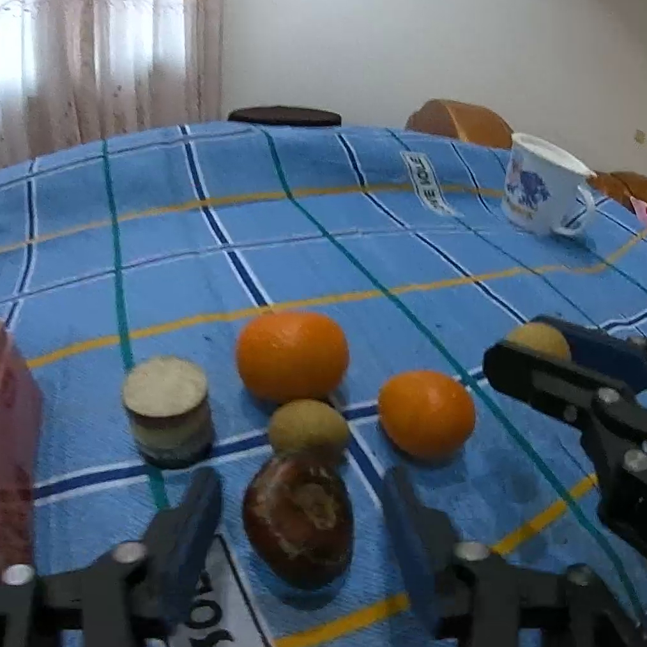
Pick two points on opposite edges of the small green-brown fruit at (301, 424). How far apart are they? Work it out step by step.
Actual size ≈ 2.9 cm
Edge pixels: (267, 427), (347, 422)
Size in pixels = √((347 - 267)² + (427 - 422)²) = 80 px
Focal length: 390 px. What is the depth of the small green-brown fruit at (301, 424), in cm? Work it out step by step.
Distance = focal length · actual size / size in pixels = 390 · 2.9 / 80 = 14.1 cm
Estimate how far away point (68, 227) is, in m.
0.27
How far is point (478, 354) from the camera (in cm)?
20.0
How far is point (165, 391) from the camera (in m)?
0.13
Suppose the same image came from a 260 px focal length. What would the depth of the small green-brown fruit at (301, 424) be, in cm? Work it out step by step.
Distance = focal length · actual size / size in pixels = 260 · 2.9 / 80 = 9.4 cm
